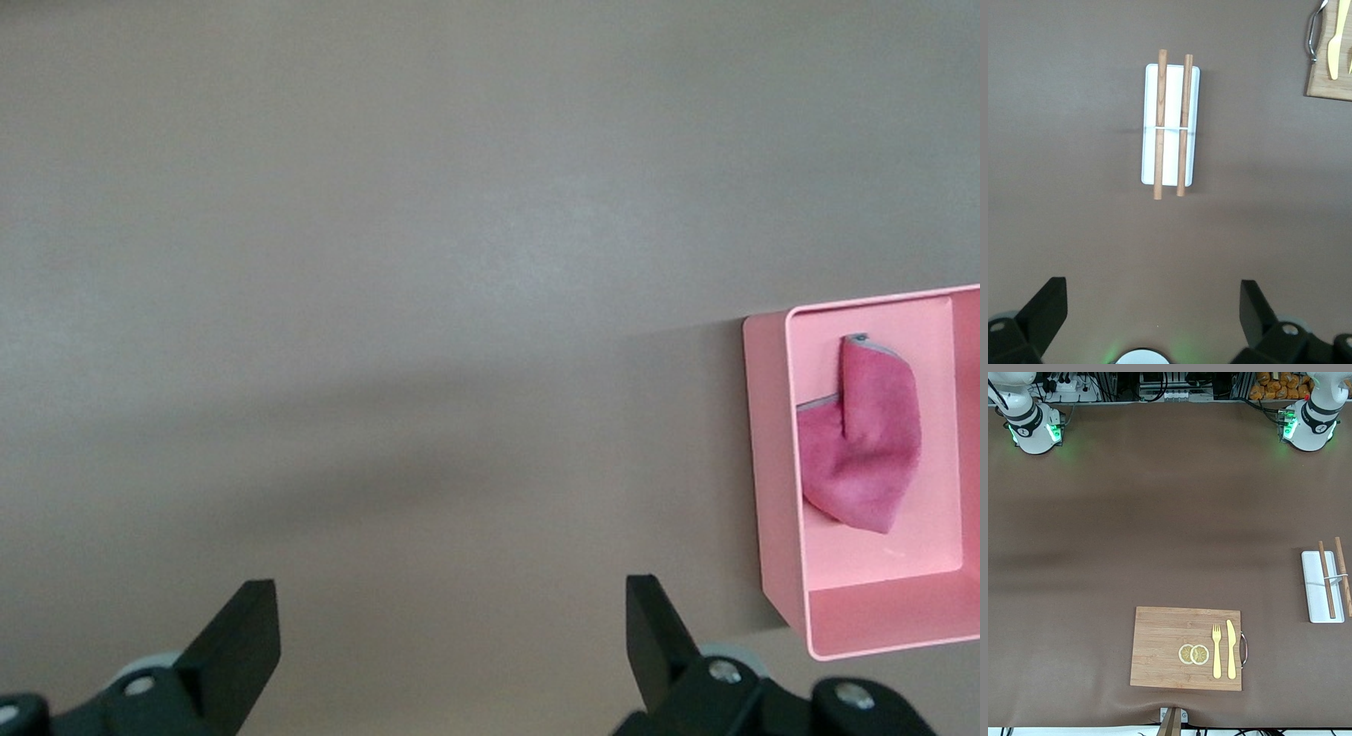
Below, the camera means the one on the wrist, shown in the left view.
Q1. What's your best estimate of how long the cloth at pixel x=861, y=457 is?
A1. 17.5 centimetres.

